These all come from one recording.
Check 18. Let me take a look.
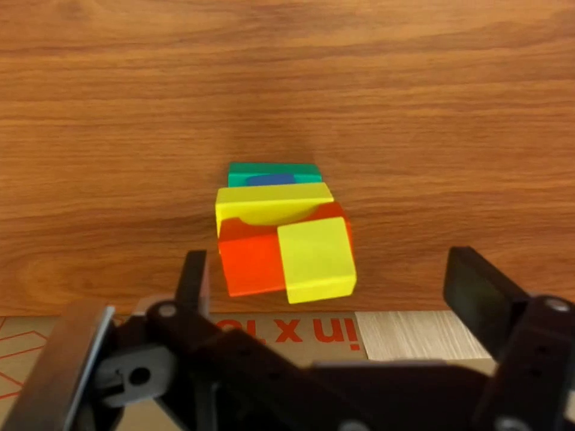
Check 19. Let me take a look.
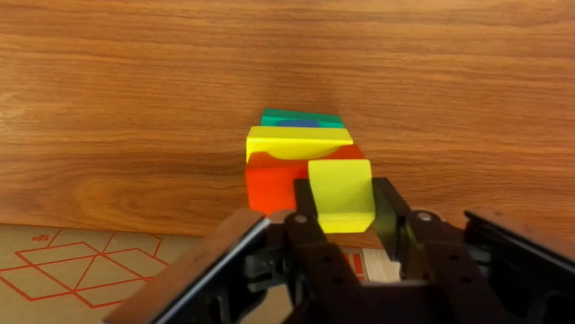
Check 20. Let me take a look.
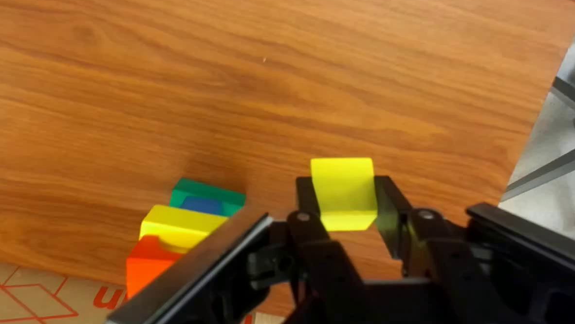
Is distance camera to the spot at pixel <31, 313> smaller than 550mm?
yes
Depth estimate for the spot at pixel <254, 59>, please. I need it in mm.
around 305mm
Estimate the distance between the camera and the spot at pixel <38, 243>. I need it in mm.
around 352mm
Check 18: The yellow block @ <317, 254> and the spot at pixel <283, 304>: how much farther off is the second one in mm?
around 159mm
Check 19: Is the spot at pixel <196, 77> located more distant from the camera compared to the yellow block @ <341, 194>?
yes
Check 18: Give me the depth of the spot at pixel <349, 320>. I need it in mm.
around 372mm
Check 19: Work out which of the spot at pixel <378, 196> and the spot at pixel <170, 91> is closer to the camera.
the spot at pixel <378, 196>
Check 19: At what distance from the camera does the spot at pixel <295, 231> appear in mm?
around 120mm
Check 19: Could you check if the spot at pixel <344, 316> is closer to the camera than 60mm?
no
